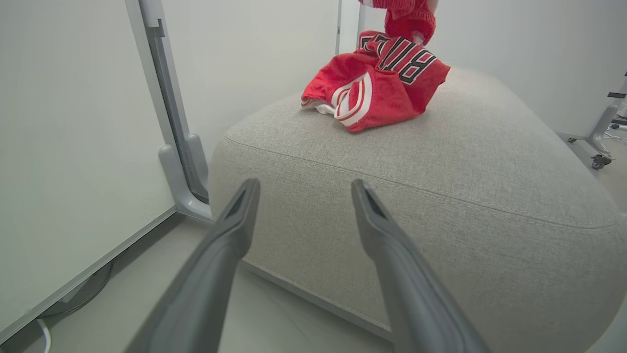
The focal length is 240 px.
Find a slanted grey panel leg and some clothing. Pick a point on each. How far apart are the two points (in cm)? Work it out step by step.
Slanted grey panel leg: pixel (192, 207), depth ~ 64.0 cm
Clothing: pixel (373, 87), depth ~ 32.6 cm
Offset in the image plane ~ 45.9 cm
Depth offset = 64.0 - 32.6 = 31.4 cm
Straight-line distance = sqrt(offset in the image plane**2 + depth offset**2) = sqrt(45.9**2 + 31.4**2) = 55.6 cm
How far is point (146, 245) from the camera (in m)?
0.61
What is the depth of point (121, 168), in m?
0.49
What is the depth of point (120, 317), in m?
0.46
